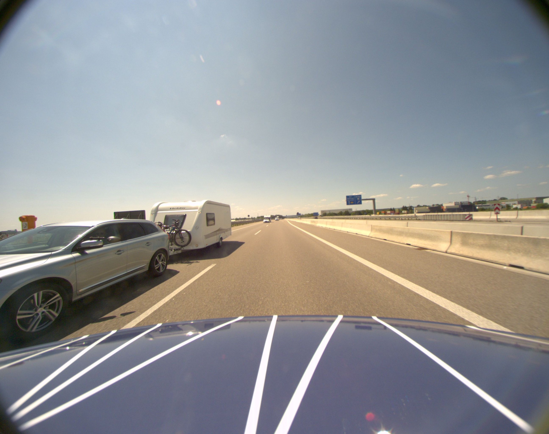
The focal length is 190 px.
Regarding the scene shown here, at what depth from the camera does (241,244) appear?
497 inches

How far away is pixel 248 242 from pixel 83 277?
10.3m

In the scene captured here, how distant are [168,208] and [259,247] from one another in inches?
192

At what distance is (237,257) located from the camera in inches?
325

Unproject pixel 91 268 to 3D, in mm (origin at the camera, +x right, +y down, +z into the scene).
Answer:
(-3301, 885, 3460)

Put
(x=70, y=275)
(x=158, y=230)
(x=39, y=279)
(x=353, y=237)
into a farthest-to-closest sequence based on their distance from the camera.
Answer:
(x=353, y=237) → (x=158, y=230) → (x=70, y=275) → (x=39, y=279)

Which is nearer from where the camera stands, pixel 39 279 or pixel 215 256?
pixel 39 279

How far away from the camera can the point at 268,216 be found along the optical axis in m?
69.2

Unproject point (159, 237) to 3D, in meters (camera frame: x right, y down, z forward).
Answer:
(-3.46, 0.54, 5.74)

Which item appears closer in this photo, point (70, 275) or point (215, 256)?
point (70, 275)

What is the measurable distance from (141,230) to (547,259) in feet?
32.4

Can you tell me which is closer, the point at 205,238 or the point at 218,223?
the point at 205,238

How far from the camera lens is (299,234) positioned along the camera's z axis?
1819cm

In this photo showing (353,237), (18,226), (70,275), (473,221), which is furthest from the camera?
(473,221)

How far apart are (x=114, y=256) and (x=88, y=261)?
452 millimetres

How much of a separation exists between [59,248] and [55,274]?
7.22ft

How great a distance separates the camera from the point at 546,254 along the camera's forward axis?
443 centimetres

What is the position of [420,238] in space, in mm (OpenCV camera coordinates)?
(6340, 847, 8410)

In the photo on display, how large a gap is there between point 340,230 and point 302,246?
9.68 meters

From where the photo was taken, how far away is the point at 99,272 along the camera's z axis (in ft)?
11.7

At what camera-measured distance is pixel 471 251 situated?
6189 millimetres

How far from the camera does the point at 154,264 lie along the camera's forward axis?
5.27m

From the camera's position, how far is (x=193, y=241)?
7.79m
